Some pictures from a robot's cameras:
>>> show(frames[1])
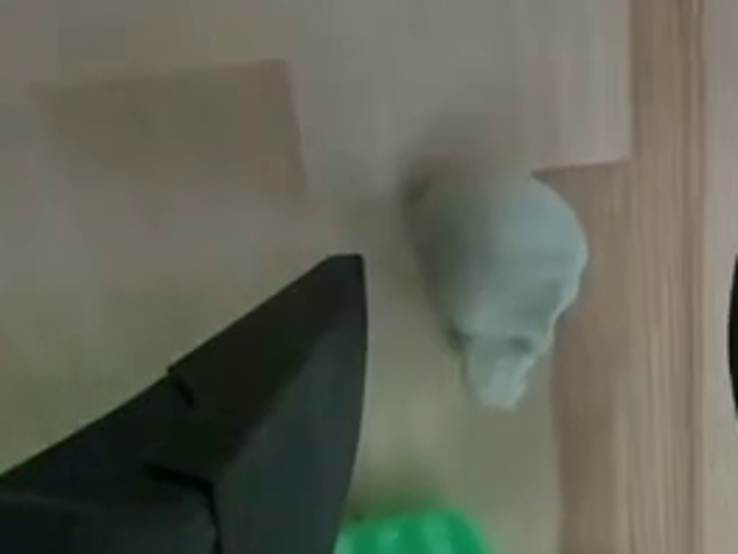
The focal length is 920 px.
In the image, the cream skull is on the right.
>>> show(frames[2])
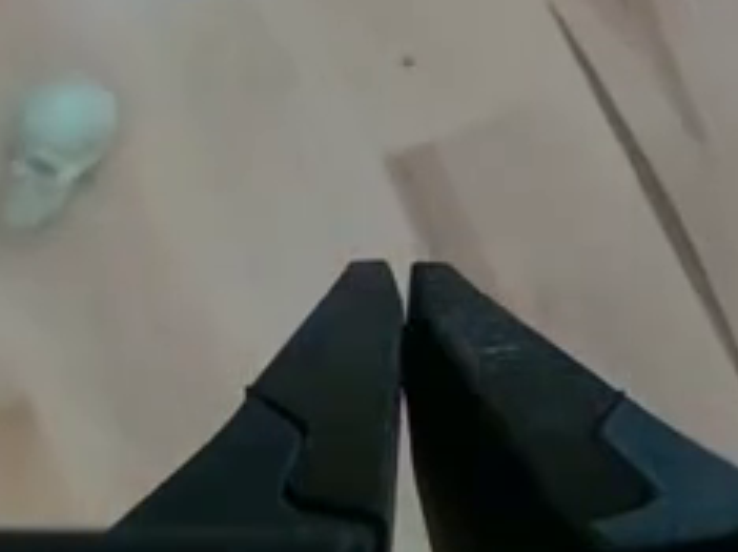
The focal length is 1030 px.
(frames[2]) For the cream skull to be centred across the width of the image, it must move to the right.
